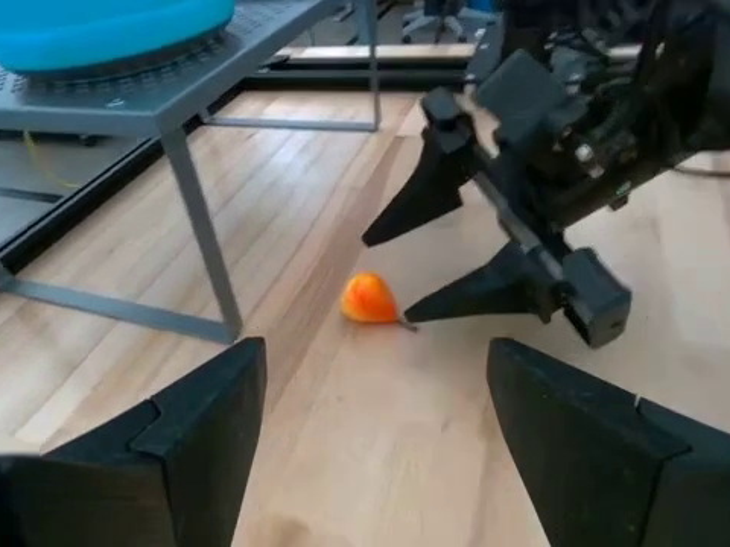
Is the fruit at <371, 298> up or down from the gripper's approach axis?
down

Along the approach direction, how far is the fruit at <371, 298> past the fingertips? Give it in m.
0.183 m

